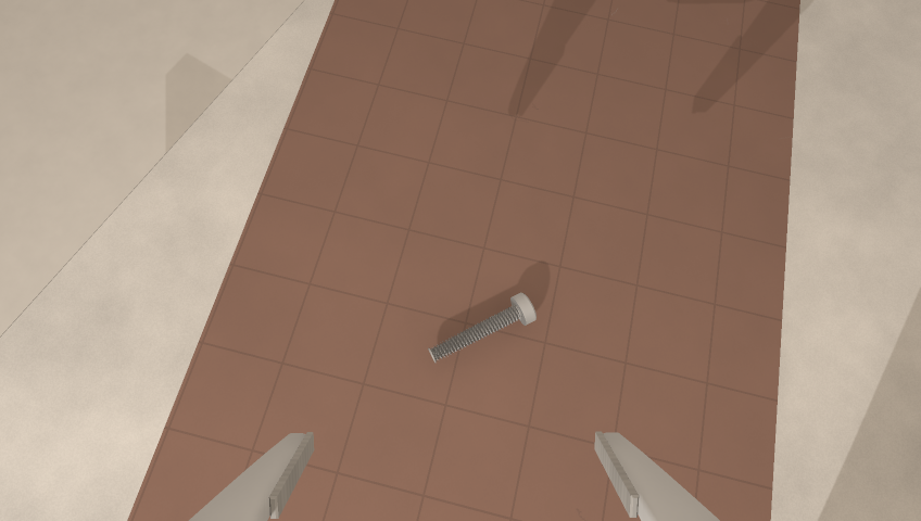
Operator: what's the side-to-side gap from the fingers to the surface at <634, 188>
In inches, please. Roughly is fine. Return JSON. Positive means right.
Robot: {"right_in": 4}
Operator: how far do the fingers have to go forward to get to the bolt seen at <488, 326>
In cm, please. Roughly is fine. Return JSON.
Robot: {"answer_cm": 10}
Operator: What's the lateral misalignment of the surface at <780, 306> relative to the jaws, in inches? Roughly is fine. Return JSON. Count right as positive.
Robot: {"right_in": 7}
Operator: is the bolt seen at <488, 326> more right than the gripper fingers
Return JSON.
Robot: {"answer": true}
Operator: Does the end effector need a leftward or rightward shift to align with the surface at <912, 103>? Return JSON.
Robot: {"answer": "right"}
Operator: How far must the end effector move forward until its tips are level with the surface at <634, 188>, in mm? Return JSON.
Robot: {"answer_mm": 145}
